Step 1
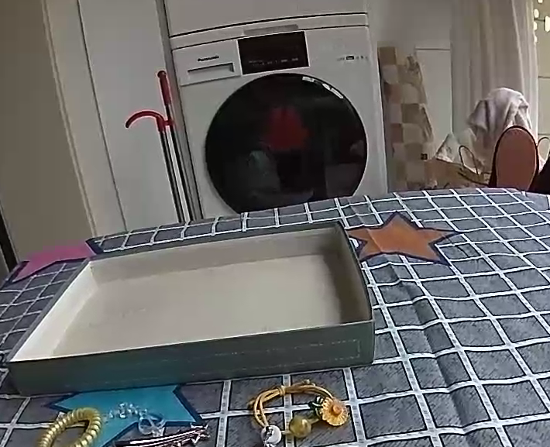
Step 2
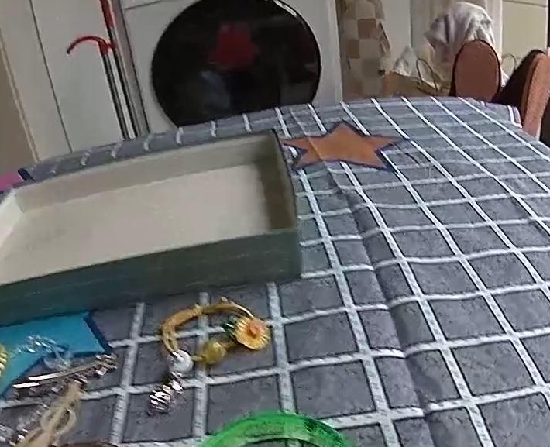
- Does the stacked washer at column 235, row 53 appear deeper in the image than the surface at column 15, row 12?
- yes
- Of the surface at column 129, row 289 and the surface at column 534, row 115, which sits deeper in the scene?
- the surface at column 534, row 115
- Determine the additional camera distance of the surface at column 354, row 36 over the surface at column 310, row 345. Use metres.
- about 1.18 meters
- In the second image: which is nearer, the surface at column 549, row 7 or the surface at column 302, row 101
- the surface at column 549, row 7
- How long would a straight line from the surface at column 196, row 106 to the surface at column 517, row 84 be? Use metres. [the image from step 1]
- about 0.92 meters
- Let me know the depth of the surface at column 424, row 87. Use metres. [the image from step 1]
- about 1.54 meters
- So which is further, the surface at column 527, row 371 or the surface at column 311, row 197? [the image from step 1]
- the surface at column 311, row 197
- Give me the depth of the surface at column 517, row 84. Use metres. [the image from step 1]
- about 1.15 meters
